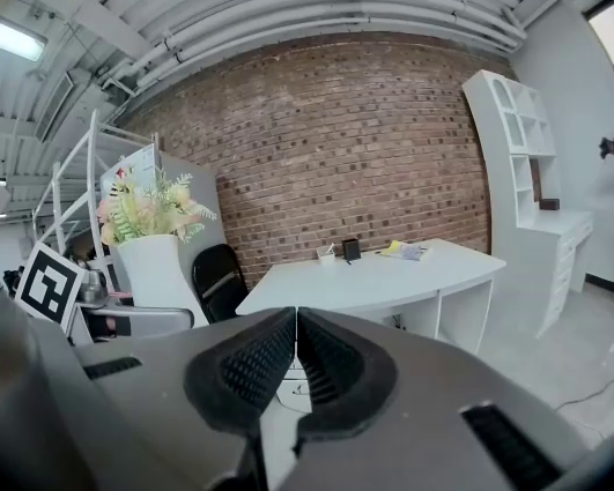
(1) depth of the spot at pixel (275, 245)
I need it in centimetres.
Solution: 123.1
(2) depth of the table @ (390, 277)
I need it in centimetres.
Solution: 74.9
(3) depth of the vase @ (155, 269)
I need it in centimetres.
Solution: 15.3
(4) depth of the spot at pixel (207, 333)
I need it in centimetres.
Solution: 7.1
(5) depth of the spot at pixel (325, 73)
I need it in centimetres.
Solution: 90.9
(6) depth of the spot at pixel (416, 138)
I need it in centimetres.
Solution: 98.3
